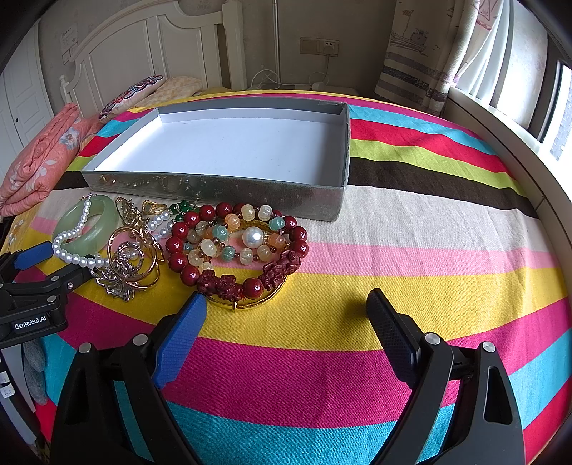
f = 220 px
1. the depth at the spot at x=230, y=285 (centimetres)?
10.7cm
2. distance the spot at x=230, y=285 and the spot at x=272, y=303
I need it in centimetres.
2.6cm
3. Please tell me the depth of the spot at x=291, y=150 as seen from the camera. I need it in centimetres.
20.5cm
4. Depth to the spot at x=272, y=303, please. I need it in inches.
4.6in
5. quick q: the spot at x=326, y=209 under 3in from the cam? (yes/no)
No
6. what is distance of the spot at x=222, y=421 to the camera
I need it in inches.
3.0in
